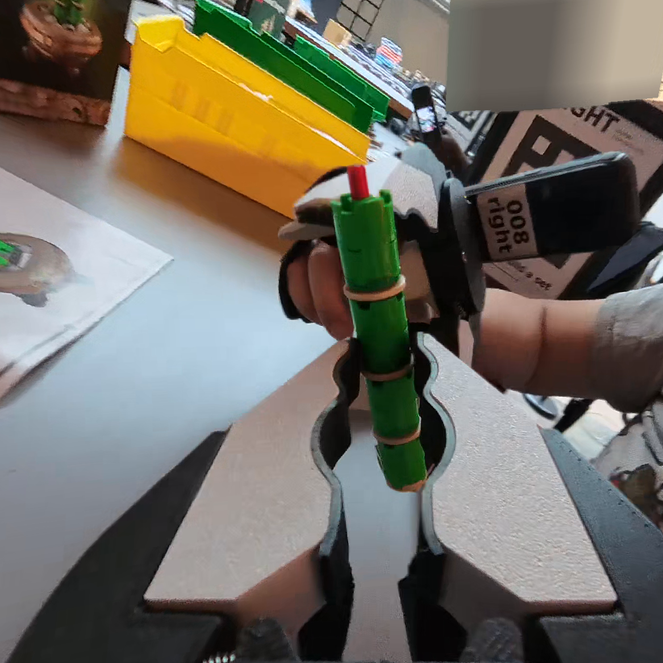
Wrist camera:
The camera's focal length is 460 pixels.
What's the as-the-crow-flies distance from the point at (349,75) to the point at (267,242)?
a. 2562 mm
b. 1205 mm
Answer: b
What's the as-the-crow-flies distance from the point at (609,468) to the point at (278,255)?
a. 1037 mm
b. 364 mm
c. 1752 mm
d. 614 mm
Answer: b
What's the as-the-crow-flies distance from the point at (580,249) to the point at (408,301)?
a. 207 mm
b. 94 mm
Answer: b
